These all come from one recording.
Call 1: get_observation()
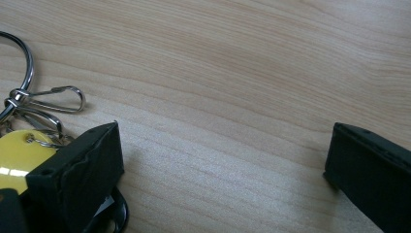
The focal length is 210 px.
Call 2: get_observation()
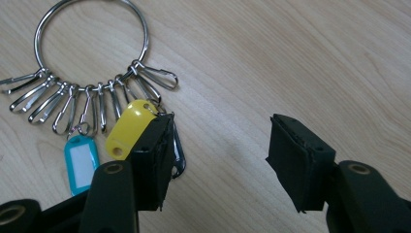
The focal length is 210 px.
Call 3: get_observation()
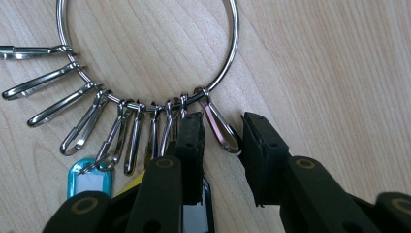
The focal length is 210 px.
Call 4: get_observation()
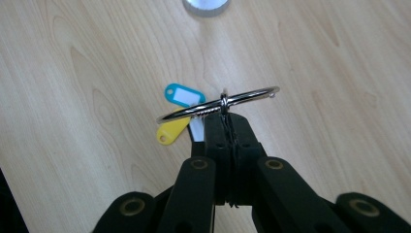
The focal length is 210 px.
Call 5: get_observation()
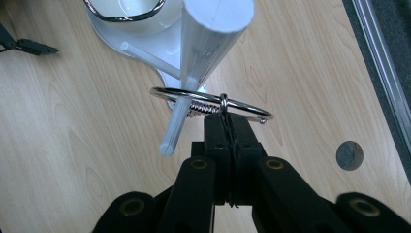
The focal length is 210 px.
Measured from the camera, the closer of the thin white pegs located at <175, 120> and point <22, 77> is the thin white pegs located at <175, 120>.
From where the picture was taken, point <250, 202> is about 3 inches away.
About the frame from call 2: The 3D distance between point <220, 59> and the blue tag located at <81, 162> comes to 5 inches.
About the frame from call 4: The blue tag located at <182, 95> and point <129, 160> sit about 4 inches from each other.
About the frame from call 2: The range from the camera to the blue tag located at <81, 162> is 6 inches.
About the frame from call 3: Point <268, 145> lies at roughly 3 inches from the camera.
